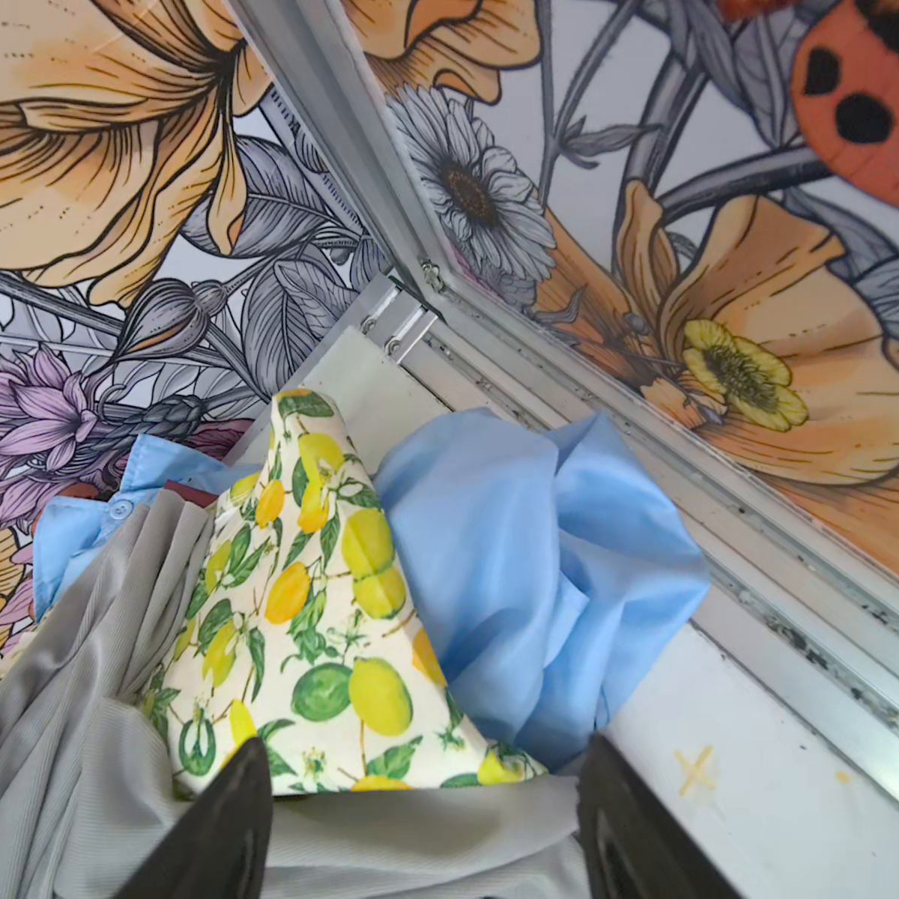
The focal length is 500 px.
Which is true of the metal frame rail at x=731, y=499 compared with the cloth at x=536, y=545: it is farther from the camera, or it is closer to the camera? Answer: farther
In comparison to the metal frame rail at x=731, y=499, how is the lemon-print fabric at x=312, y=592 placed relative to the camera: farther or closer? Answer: closer
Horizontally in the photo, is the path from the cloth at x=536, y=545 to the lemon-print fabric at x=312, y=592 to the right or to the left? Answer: left
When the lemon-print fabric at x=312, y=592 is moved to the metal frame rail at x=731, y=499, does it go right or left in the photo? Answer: right
